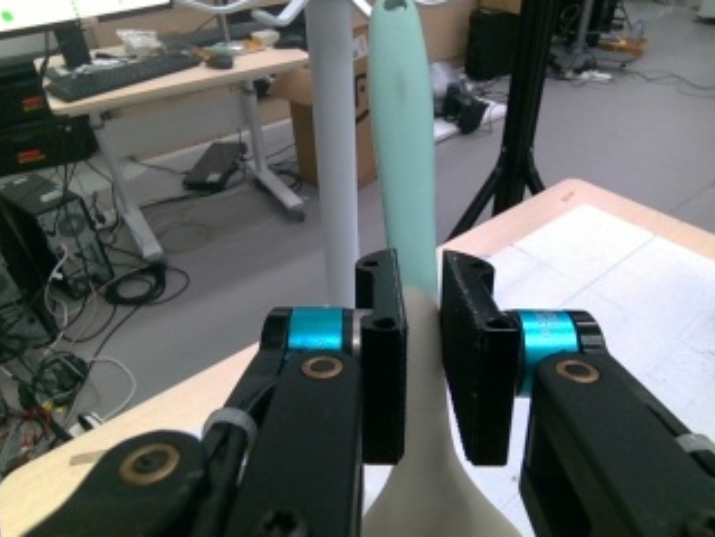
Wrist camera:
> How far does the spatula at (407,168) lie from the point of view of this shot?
Maybe 0.4 feet.
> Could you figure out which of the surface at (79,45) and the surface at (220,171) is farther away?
The surface at (220,171), I'd say.
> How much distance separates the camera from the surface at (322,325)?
It's 0.3 feet away.
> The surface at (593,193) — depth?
About 2.9 feet from the camera.
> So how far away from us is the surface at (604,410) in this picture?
That's 0.2 feet.
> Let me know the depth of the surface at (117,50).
5.7 feet or so.
